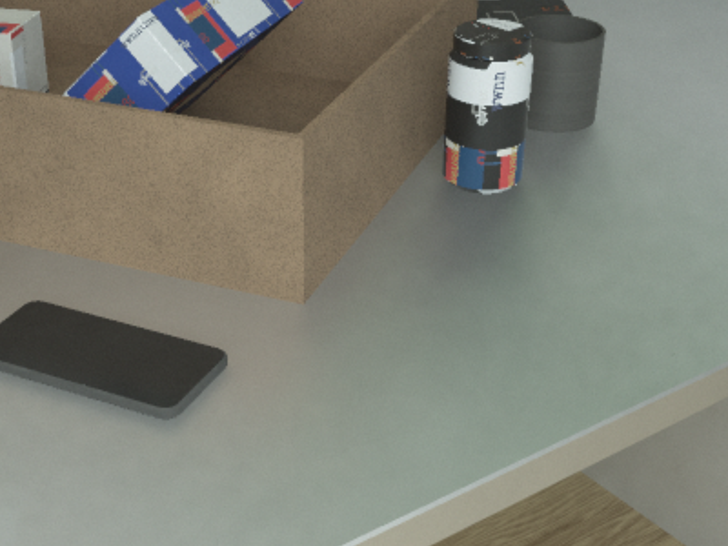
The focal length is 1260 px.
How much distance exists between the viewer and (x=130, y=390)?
0.740 meters

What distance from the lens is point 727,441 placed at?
166.4 cm

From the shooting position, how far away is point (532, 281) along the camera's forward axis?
0.883m

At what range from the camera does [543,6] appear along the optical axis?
1.323 meters

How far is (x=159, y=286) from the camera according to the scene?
2.836 ft
